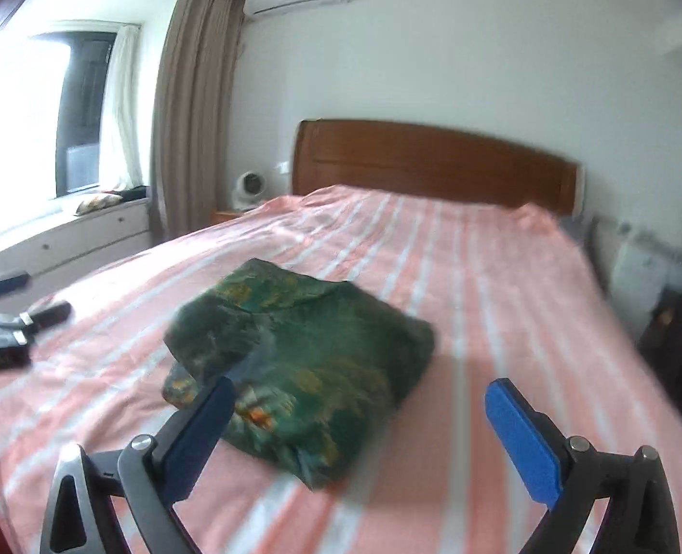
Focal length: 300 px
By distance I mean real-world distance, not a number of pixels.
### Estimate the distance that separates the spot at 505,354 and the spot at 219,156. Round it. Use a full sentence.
The spot at 505,354 and the spot at 219,156 sit about 241 centimeters from each other.

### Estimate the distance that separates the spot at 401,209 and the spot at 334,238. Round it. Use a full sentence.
The spot at 401,209 and the spot at 334,238 sit about 46 centimeters from each other.

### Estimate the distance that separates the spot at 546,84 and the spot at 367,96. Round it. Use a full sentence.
The spot at 546,84 and the spot at 367,96 sit about 116 centimeters from each other.

